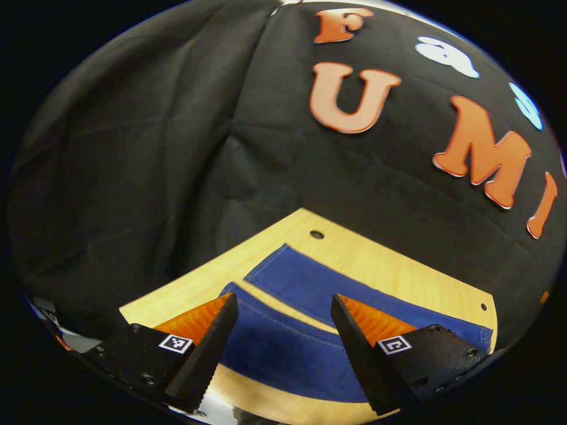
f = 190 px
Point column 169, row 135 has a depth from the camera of 506 millimeters.
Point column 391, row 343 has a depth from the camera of 58 millimeters.
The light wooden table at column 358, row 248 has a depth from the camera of 661 millimeters.
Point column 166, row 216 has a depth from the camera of 673 millimeters.
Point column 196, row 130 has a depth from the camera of 592 millimeters.
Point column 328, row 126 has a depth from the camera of 614 millimeters.
